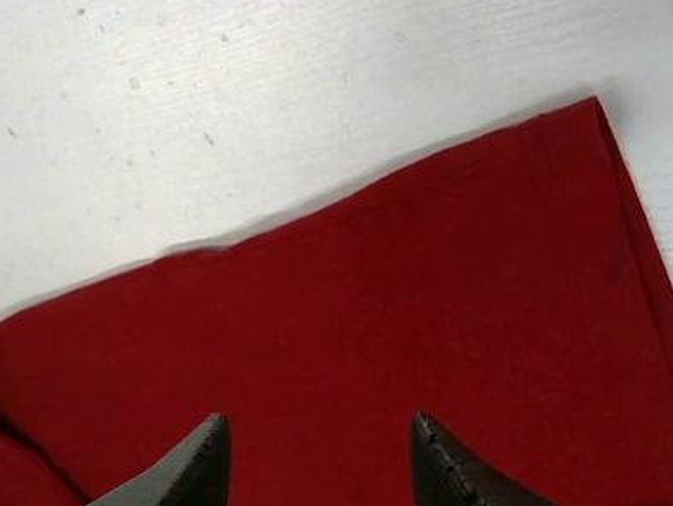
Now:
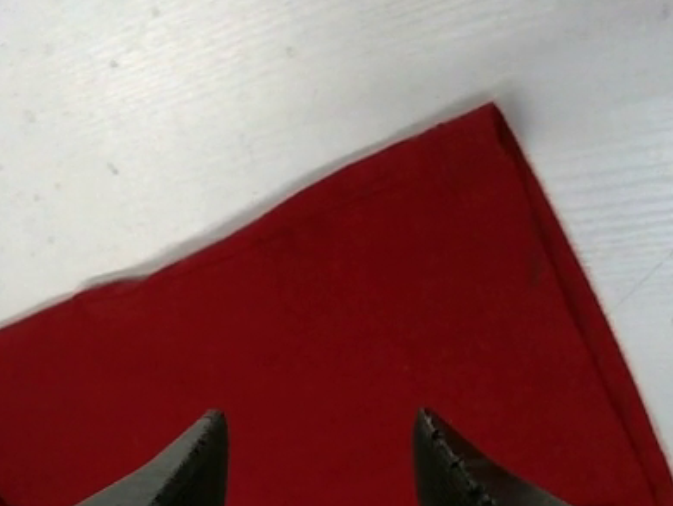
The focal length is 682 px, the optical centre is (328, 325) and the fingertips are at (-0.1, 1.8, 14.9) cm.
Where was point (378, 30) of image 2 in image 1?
[489, 20]
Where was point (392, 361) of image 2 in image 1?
[464, 347]
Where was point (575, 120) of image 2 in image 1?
out of view
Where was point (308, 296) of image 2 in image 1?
[388, 276]
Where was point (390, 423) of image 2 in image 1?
[454, 409]
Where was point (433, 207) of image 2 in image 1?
[524, 196]
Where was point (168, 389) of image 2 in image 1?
[236, 360]
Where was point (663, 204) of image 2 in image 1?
out of view
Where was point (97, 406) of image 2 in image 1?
[162, 373]
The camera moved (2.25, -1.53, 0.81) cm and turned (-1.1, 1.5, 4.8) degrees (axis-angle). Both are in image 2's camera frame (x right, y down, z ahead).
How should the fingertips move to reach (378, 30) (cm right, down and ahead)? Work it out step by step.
In image 1: (489, 20)
Lens distortion: small
Without the rotation = (489, 20) rotated by (1.1, -1.5, -4.8) degrees = (445, -6)
Shift in x = 445 − 378 = 67 px
Pixels from centre = 445 − 328 = 117 px
Depth = (focal length × move right − pixels from centre × move ahead) ÷ shift = (682 × 2.25 − 117 × 0.81) ÷ 67 = (1534.5 − 94.77) ÷ 67 = 1439.73 ÷ 67 = 21.5 cm
Right of the camera = (x − centre x) × depth ÷ focal length = (378 − 328) × 21.5 ÷ 682 = 1.6 cm
Down from the camera = (y − centre y) × depth ÷ focal length = (30 − 325) × 21.5 ÷ 682 = -9.3 cm
From the fingertips = (right, down, depth) − fingertips = (1.6, -9.3, 21.5) − (-0.1, 1.8, 14.9) = (1.7, -11.1, 6.6) cm
Between the fingers? no
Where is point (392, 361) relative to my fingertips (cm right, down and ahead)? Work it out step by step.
In image 1: (464, 347)
Lens distortion: small
Without the rotation = (464, 347) rotated by (1.1, -1.5, -4.8) degrees = (446, 323)
Shift in x = 446 − 392 = 54 px
Pixels from centre = 446 − 328 = 118 px
Depth = (focal length × move right − pixels from centre × move ahead) ÷ shift = (682 × 2.25 − 118 × 0.81) ÷ 54 = (1534.5 − 95.58) ÷ 54 = 1438.92 ÷ 54 = 26.6 cm
Right of the camera = (x − centre x) × depth ÷ focal length = (392 − 328) × 26.6 ÷ 682 = 2.5 cm
Down from the camera = (y − centre y) × depth ÷ focal length = (361 − 325) × 26.6 ÷ 682 = 1.4 cm
From the fingertips = (right, down, depth) − fingertips = (2.5, 1.4, 26.6) − (-0.1, 1.8, 14.9) = (2.6, -0.4, 11.7) cm
Between the fingers? no
